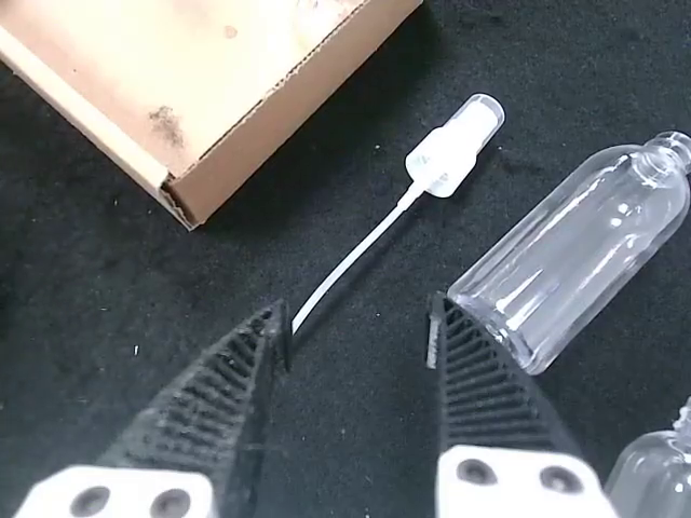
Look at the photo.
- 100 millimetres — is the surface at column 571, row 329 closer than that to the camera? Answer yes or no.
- No.
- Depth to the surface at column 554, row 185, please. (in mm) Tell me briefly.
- Along the camera's viewing axis, the surface at column 554, row 185 is 205 millimetres out.
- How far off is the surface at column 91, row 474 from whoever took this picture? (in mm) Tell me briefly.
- The z-distance from the camera to the surface at column 91, row 474 is 77 millimetres.
